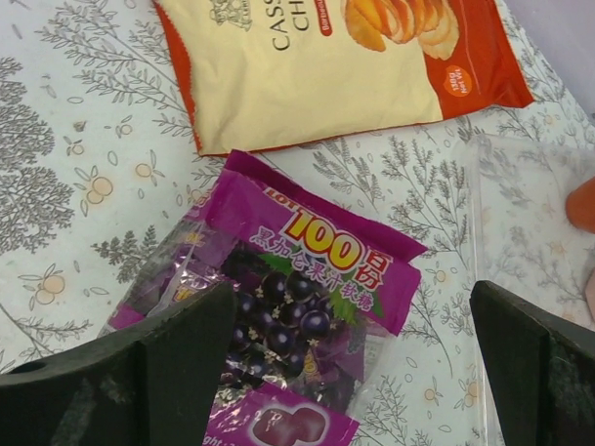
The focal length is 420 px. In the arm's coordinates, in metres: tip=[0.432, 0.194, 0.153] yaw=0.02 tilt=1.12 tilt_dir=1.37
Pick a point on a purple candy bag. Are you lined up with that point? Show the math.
Purple candy bag: at (279, 294)
Spot straight below the gripper: (299, 299)
Gap right in the image ≈ -0.010 m
Gap up in the image ≈ 0.003 m
Image right, in the arm's axes = (cos(yaw), sin(yaw)) = (cos(0.02), sin(0.02)) = (1.000, 0.020)
Image up, in the arm's axes = (-sin(yaw), cos(yaw)) = (-0.020, 1.000)
Move = gap right · image right + gap up · image up = -0.010 · (1.000, 0.020) + 0.003 · (-0.020, 1.000) = (-0.010, 0.003) m
New position = tip + move = (0.432, 0.194) + (-0.010, 0.003) = (0.422, 0.197) m
Distance to move = √((-0.010)² + 0.003²) = 0.010 m
Lined up (within 0.02 m)? 0.010 < 0.02, so yes
